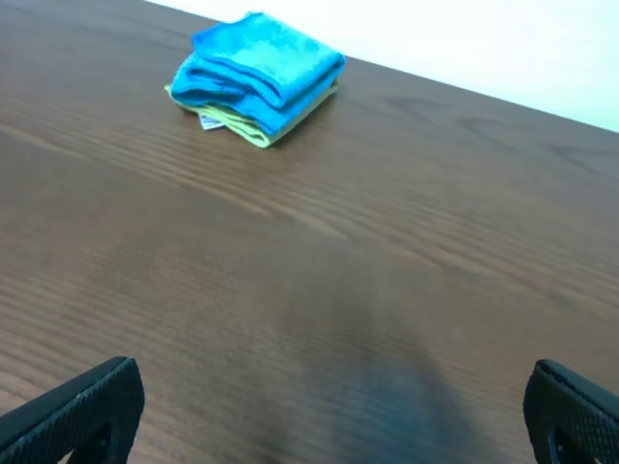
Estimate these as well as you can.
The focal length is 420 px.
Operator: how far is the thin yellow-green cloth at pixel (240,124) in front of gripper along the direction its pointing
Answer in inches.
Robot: About 12.5in along the axis.
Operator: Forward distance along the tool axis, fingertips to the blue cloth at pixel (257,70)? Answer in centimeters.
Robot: 30.4cm along the approach axis.
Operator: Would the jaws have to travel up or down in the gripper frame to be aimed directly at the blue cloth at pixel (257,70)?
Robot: Shift up.
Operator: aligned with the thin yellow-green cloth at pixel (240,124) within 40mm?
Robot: Nope
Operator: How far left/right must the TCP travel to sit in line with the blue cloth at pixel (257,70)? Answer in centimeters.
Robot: It's 6.2cm left.
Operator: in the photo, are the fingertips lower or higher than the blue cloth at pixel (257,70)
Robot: The fingertips are lower in the photo.
